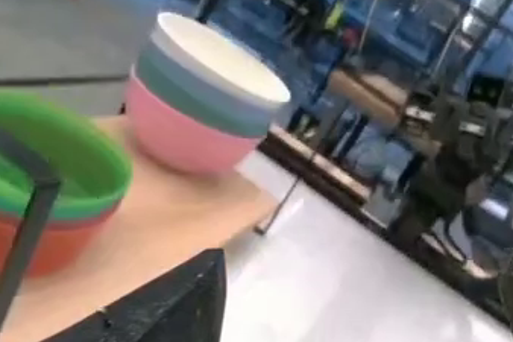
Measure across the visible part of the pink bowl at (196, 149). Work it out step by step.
Physical size ≈ 11.7 cm
Edge pixels: (126, 108), (236, 163)
Size in pixels = √((236 - 126)² + (163 - 108)²) = 123 px
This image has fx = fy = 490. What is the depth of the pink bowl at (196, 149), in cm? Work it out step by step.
Distance = focal length · physical size / size in pixels = 490 · 11.7 / 123 = 46.6 cm
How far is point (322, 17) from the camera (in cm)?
453.9
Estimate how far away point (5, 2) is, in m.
2.85
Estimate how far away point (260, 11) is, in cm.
459.1
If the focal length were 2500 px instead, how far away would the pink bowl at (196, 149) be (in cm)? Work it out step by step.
Distance = focal length · physical size / size in pixels = 2500 · 11.7 / 123 = 237.8 cm
